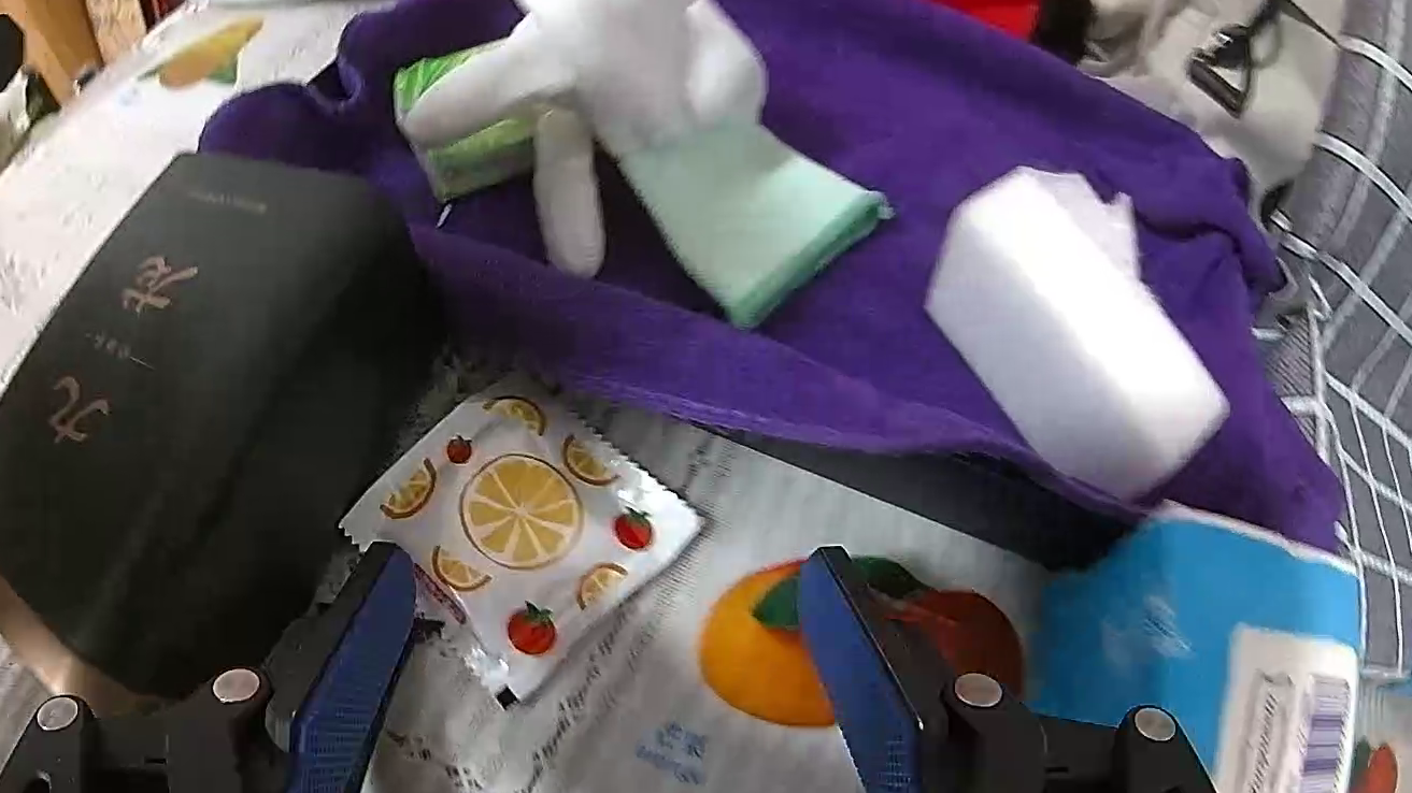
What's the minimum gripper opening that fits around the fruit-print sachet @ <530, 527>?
60 millimeters.
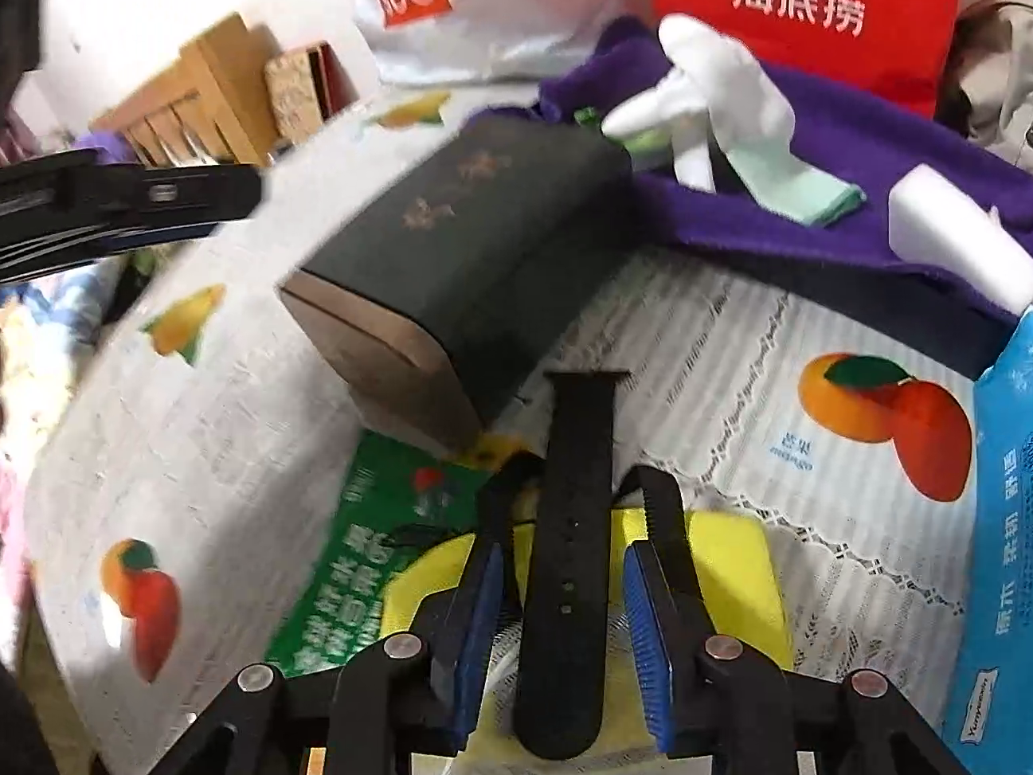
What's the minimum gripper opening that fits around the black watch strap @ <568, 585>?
21 millimeters.
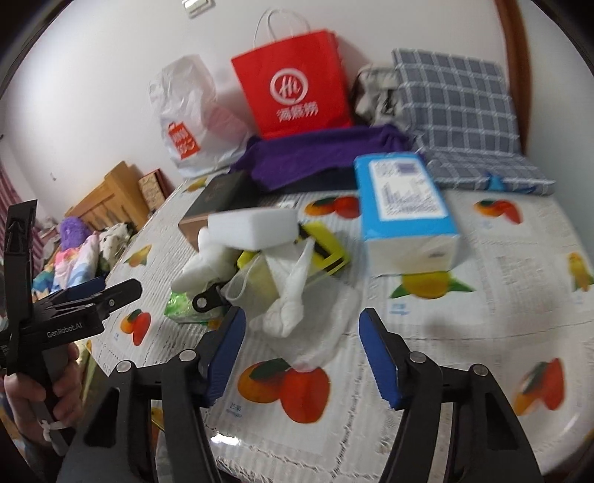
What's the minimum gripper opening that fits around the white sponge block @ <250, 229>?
34 millimeters.
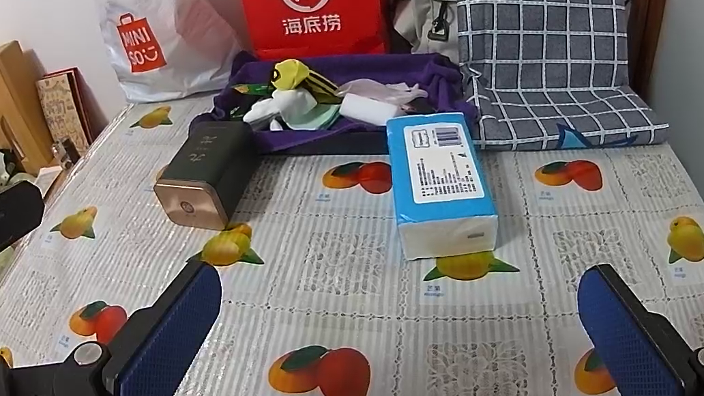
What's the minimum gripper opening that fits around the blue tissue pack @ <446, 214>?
86 millimeters.
